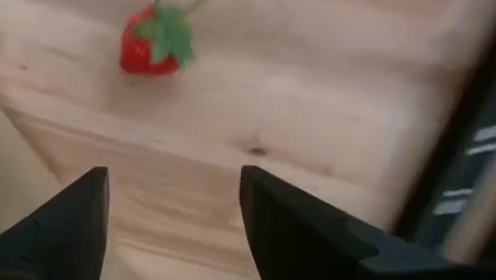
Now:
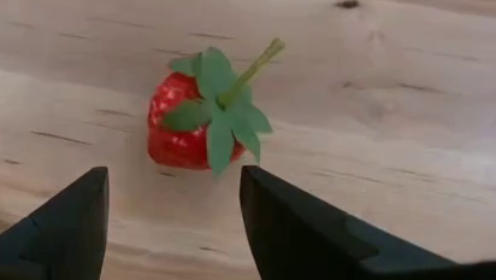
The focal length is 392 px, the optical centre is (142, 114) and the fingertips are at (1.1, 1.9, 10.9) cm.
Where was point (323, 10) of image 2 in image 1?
out of view
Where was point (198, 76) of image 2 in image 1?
[156, 8]
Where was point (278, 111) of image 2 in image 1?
[206, 48]
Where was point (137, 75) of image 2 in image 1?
[116, 12]
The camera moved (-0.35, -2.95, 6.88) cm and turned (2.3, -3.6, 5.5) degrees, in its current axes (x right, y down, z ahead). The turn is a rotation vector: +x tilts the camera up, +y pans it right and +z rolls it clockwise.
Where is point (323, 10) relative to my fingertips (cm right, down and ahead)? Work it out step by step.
In image 1: out of view, so can't triangulate
Estimated depth: about 12.6 cm
Right of the camera = (x - centre x) * depth / focal length = (323 - 142) * 12.6 / 392 = 5.8 cm
Down from the camera = (y - centre y) * depth / focal length = (10 - 114) * 12.6 / 392 = -3.3 cm
From the fingertips = (right, down, depth) - fingertips = (5.8, -3.3, 12.6) - (1.1, 1.9, 10.9) = (4.7, -5.2, 1.7) cm
Between the fingers? no
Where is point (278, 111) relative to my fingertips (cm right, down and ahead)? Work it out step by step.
In image 1: (206, 48)
Lens distortion: small
Corrected for the turn = (206, 48) rotated by (-2.3, 3.6, -5.5) degrees = (225, 56)
Parallax in y = 56 - 111 = -55 px
Pixels from centre = 56 - 114 = -58 px
Depth = (focal length * move down - pixels from centre * move ahead) / parallax = (392 * (-2.95) - (-58) * 6.88) / (-55) = (-1156.4 - (-399.04)) / (-55) = -757.36 / (-55) = 13.8 cm
Right of the camera = (x - centre x) * depth / focal length = (278 - 142) * 13.8 / 392 = 4.8 cm
Down from the camera = (y - centre y) * depth / focal length = (111 - 114) * 13.8 / 392 = -0.1 cm
From the fingertips = (right, down, depth) - fingertips = (4.8, -0.1, 13.8) - (1.1, 1.9, 10.9) = (3.7, -2.0, 2.9) cm
Between the fingers? no
